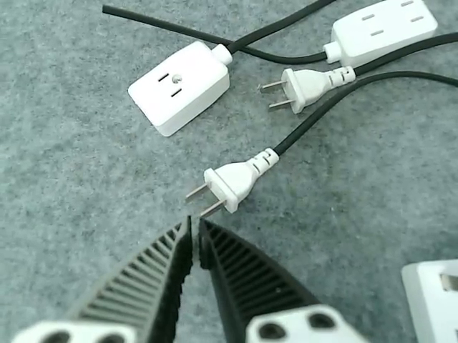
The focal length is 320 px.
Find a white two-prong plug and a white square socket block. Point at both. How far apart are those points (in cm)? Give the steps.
White two-prong plug: at (230, 184), depth ~ 14.2 cm
White square socket block: at (181, 86), depth ~ 15.0 cm
Difference across the image ~ 5.0 cm
Depth difference = 15.0 - 14.2 = 0.8 cm
Distance = sqrt(difference across the image**2 + depth difference**2) = sqrt(5.0**2 + 0.8**2) = 5.1 cm
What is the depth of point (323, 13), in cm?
18.0
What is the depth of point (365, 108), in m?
0.16
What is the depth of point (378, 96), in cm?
16.5
